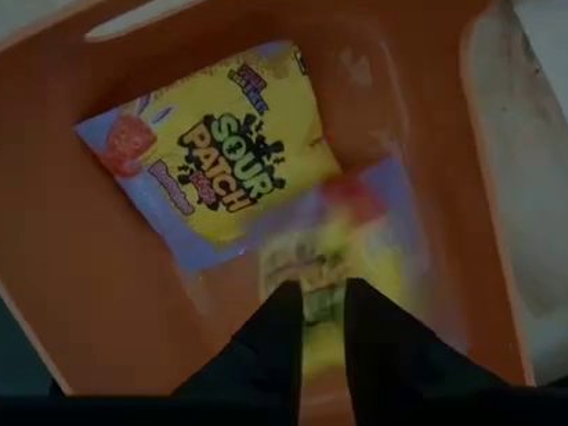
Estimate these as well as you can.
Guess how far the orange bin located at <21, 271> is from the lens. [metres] 0.127 m
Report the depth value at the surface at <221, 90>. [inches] 6.4 in
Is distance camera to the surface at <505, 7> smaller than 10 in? Yep
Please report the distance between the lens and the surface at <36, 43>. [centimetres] 10.1 cm
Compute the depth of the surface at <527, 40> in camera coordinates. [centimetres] 16.3 cm
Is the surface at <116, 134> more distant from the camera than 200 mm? Nope
